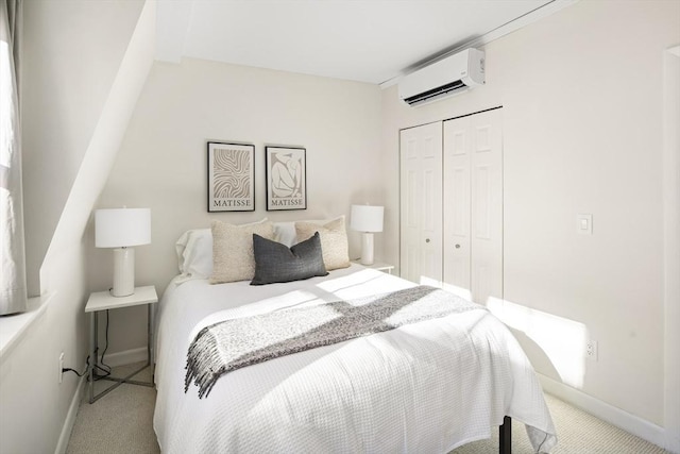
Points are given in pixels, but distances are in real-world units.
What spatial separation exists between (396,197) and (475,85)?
1356mm

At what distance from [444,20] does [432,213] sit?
5.14 feet

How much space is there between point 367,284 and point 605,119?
1747 millimetres

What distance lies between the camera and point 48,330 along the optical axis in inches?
67.9

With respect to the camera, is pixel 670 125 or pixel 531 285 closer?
pixel 670 125

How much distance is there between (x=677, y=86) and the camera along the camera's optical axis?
6.27 feet

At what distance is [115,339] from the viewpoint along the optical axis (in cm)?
299

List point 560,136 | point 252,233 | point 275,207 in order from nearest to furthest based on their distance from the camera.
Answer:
point 560,136 → point 252,233 → point 275,207

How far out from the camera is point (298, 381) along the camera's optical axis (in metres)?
1.35

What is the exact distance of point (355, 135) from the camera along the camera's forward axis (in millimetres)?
3992

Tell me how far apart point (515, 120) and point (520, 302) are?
1306mm

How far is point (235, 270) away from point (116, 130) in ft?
3.86

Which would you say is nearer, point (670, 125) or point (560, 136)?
point (670, 125)

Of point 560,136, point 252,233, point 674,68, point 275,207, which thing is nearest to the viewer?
point 674,68

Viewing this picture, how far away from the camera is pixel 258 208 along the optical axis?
11.4 feet

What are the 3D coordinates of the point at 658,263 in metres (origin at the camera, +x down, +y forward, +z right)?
(0.19, 1.99, 1.68)

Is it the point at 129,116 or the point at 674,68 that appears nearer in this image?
the point at 674,68

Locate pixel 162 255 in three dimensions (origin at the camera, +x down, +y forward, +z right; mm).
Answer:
(235, 3098, -1457)

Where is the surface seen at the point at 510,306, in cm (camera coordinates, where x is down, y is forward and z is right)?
(59, 279, 126)

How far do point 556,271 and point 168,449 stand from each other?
238cm

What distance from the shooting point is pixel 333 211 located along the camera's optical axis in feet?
12.7

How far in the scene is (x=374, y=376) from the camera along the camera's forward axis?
145cm

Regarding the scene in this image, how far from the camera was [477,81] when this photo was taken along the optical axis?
289cm
